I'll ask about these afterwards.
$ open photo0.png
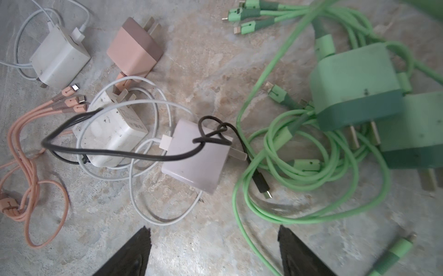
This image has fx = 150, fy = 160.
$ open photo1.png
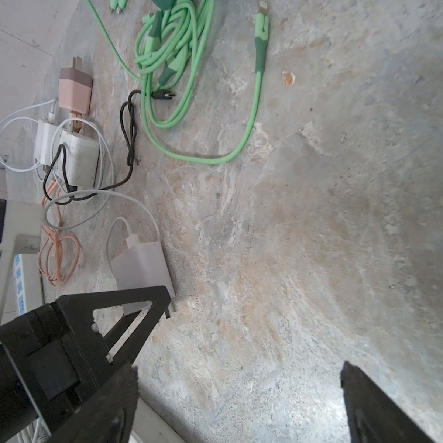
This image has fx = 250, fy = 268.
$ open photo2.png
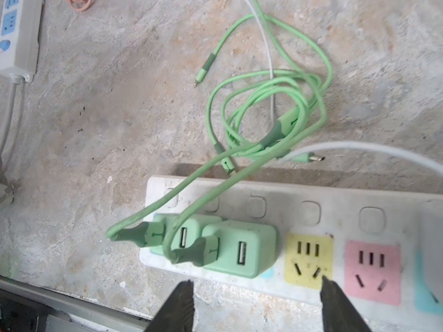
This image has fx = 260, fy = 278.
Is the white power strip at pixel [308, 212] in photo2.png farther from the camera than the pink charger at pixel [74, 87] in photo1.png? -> No
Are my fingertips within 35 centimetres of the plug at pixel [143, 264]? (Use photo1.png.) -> Yes
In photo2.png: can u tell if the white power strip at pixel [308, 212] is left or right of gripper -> right
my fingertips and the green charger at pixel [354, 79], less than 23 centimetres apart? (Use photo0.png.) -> Yes
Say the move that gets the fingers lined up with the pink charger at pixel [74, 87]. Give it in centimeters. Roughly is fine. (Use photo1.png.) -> 20 to the left, then 11 up
